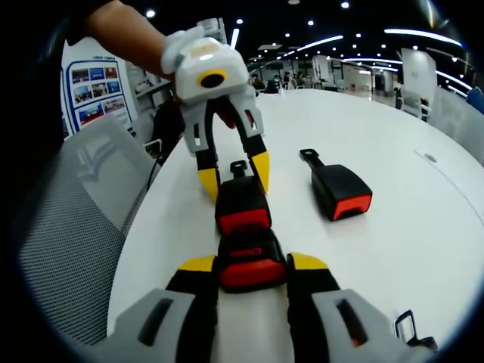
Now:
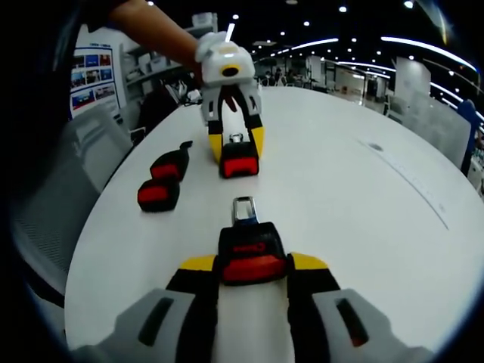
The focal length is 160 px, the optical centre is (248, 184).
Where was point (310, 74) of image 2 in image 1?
[319, 74]
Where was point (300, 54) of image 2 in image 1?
[306, 55]
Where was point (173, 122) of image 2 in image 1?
hidden
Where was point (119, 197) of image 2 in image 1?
[160, 253]
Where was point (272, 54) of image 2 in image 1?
[278, 57]
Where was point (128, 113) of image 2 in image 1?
[140, 125]
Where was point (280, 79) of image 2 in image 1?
[290, 81]
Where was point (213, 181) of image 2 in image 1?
[319, 225]
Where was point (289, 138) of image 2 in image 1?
[360, 152]
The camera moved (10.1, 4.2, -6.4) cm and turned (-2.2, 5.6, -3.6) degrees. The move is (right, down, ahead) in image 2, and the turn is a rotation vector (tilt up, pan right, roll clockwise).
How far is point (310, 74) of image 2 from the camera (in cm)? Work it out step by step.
In image 1: (319, 74)
Lens distortion: too large to triangulate
Estimated depth ~ 485.5 cm
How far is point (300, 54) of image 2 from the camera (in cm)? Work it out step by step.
In image 1: (306, 55)
Lens distortion: too large to triangulate
Estimated depth ~ 466.1 cm
